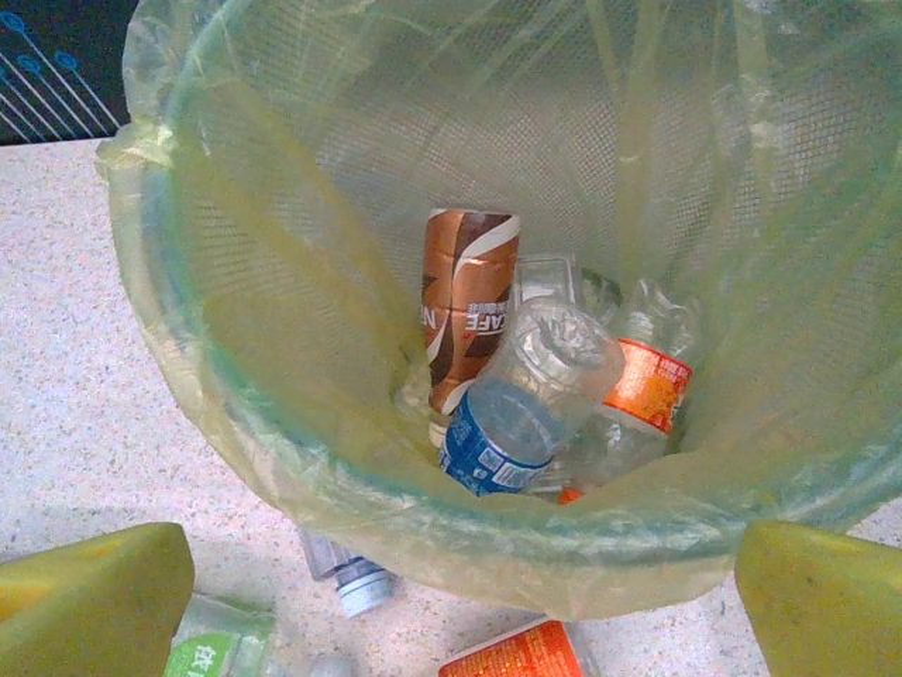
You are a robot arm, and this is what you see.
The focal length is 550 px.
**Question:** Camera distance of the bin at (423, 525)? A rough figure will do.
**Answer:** 11 cm

